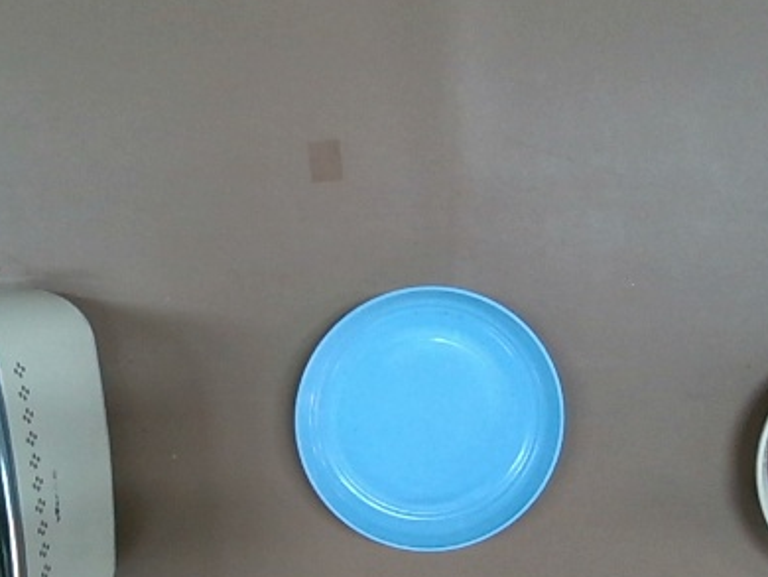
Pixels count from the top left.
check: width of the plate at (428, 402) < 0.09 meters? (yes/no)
No
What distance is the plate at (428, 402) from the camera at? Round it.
0.58 meters
